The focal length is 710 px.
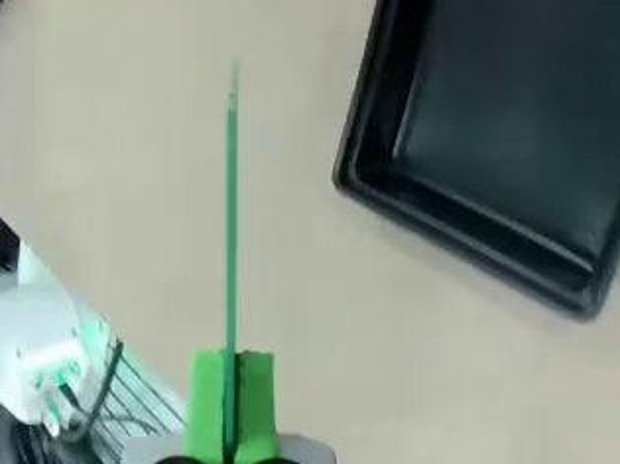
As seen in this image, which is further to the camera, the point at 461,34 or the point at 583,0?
the point at 461,34

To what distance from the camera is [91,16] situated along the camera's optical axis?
51.2cm

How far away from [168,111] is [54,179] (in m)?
0.18

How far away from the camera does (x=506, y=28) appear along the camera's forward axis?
0.29m

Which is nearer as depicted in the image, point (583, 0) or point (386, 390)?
point (583, 0)

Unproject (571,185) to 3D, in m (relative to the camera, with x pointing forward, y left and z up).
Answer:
(0.285, -0.111, 0.019)

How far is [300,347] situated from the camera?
40.6cm

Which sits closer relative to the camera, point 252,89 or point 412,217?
point 412,217

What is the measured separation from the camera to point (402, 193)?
0.32 meters

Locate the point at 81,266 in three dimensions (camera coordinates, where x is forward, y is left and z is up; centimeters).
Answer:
(56.9, 19.1, -3.0)

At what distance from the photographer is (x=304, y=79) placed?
37.8 centimetres

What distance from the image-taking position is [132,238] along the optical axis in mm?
510

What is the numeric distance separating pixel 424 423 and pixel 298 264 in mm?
114

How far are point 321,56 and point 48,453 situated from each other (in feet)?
2.45

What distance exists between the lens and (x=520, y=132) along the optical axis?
0.977 ft

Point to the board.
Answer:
(233, 205)

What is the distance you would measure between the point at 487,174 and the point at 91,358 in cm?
63.9

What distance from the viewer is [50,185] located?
23.10 inches
